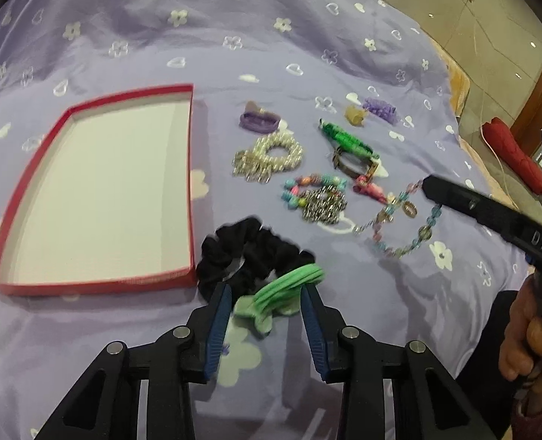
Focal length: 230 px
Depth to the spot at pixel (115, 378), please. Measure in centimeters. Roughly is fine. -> The spot at pixel (115, 378) sits about 5 cm away.
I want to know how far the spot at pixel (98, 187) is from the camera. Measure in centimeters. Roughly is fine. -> Maybe 18 cm.
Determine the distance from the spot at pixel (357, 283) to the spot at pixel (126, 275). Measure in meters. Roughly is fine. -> It's about 0.18 m.
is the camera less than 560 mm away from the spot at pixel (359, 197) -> Yes.
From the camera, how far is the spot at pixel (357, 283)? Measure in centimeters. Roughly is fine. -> The depth is 17 cm.
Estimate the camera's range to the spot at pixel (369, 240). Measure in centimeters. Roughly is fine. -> 20 cm, roughly.
